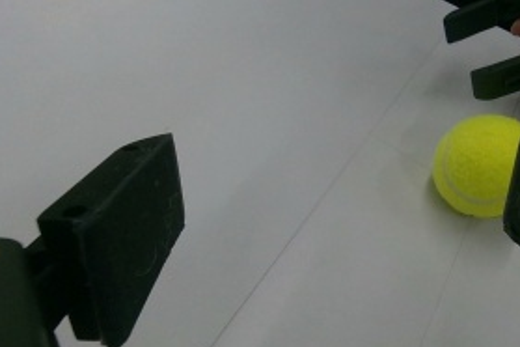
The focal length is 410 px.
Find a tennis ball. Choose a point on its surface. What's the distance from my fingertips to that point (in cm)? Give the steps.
Where the fingertips would meet: pixel (336, 174), depth: about 10.8 cm
Tennis ball: pixel (479, 146), depth: about 23.9 cm
Ahead = object depth - fingertip depth = 23.9 - 10.8 = 13.1 cm
Right of the fingertips: about 9.1 cm
Down from the fingertips: about -2.2 cm
Total distance = sqrt(ahead^2 + right^2 + down^2) = sqrt(13.1^2 + 9.1^2 + (-2.2)^2) = 16.1 cm
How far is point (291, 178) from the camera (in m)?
0.265
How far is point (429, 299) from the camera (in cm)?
23.7
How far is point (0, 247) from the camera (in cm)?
6.6
